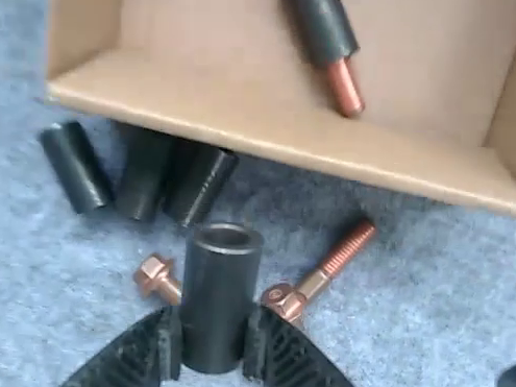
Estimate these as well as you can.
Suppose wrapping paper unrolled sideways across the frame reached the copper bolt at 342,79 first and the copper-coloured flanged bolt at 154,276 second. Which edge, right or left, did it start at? Right
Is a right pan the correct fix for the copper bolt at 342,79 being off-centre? Yes
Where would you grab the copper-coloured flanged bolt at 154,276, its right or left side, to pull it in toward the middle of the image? Right
